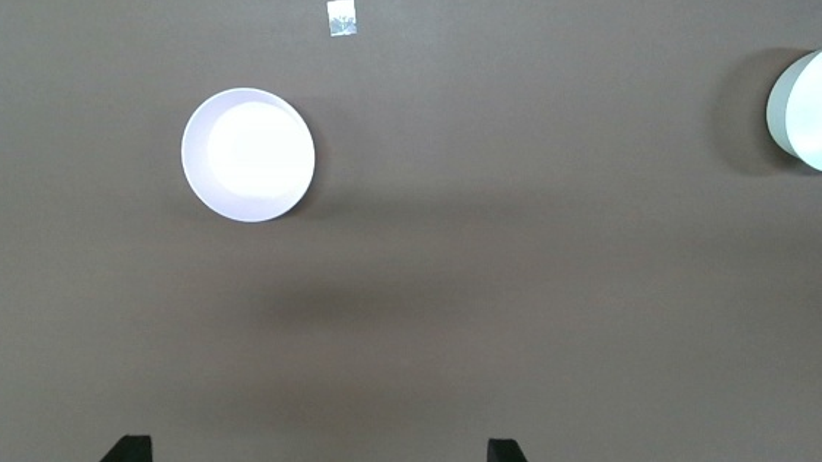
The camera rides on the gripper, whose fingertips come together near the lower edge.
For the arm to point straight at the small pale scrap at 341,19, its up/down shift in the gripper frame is 22.4 cm up.
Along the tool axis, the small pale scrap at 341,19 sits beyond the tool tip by 36.6 cm.
